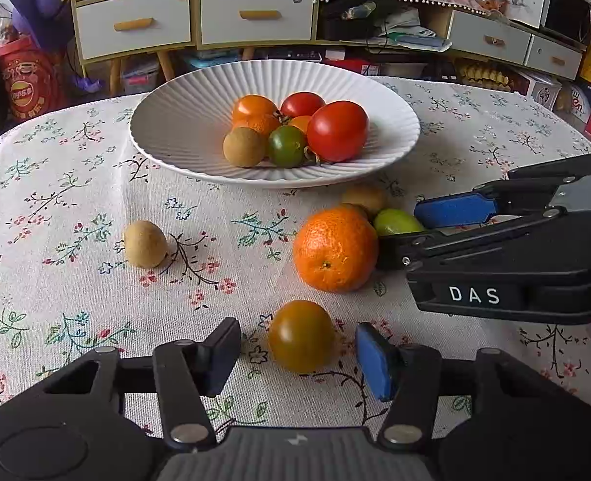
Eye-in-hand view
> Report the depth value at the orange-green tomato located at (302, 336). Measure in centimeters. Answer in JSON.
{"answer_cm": 14.2}
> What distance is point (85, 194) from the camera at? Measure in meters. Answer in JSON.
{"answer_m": 0.231}
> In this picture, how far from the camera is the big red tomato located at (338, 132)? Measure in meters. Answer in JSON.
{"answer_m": 0.206}
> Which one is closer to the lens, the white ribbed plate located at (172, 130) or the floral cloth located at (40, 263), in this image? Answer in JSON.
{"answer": "floral cloth"}
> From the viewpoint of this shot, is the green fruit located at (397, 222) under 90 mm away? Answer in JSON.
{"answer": false}
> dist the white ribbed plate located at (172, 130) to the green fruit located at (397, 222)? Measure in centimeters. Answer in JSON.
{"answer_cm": 16.8}
